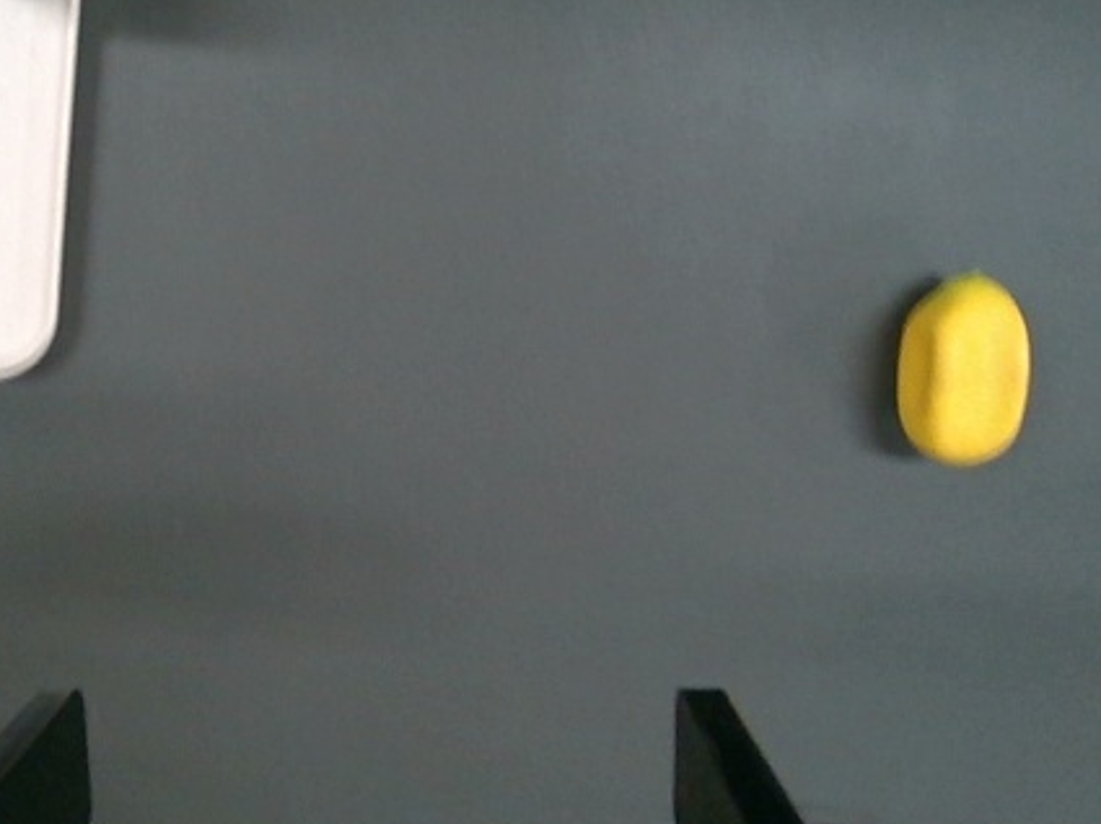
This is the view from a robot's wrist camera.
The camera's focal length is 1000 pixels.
1. Please tell me how long the lemon at <964, 353> is. Tell me briefly.
8.5 cm, roughly.
2. What's the depth of the lemon at <964, 353> in this frame? Tell me briefly.
It's roughly 43.2 cm from the lens.
